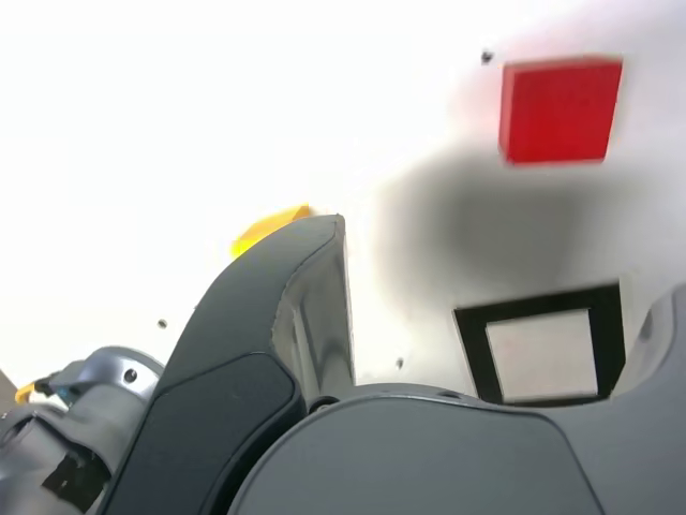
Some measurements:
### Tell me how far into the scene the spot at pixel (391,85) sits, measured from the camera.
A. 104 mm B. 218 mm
B

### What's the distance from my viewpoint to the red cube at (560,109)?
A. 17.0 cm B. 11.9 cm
A

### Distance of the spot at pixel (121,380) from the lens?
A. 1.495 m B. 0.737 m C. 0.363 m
C

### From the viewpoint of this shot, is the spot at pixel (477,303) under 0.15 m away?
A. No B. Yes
A

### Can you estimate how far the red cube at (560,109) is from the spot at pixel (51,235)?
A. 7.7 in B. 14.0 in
B

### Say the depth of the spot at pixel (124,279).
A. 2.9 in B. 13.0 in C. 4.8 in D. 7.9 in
B

